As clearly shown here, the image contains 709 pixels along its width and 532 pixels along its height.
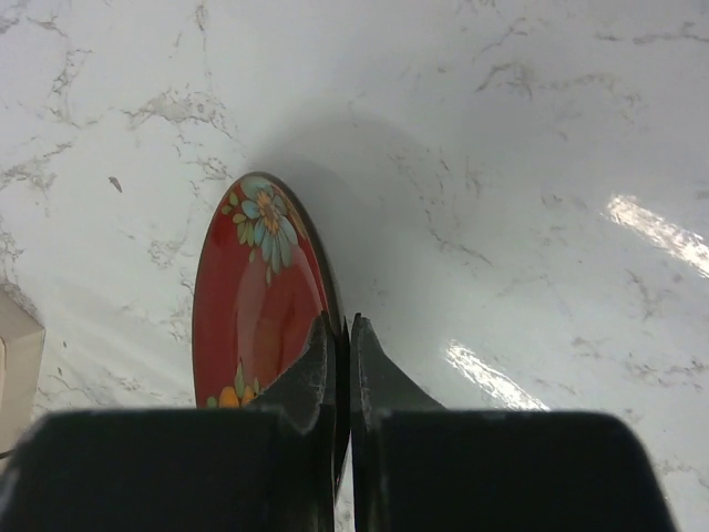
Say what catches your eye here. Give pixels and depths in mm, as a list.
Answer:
- marble table (532, 143): 164 mm
- plate (260, 299): 201 mm

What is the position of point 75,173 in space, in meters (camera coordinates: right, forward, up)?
(-0.178, 0.275, 0.060)

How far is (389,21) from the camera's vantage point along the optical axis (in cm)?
17.6

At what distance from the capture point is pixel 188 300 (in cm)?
25.6

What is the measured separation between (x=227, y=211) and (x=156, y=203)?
6.6 cm

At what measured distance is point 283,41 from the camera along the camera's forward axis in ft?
0.648

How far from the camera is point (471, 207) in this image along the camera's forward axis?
17.8cm

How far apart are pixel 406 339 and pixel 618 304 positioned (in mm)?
88

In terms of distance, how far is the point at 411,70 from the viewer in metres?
0.177

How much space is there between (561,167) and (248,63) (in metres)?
0.149

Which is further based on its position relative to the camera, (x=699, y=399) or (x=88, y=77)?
(x=88, y=77)

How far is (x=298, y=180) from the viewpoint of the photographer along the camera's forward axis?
209 millimetres

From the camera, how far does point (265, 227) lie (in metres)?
0.189

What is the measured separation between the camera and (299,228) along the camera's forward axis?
0.524 feet

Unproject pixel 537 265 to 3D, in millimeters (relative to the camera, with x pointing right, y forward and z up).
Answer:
(74, 172, 1)

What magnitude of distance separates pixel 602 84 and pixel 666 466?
14.7 cm

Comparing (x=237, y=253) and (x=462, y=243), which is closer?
(x=462, y=243)

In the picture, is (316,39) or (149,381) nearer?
(316,39)
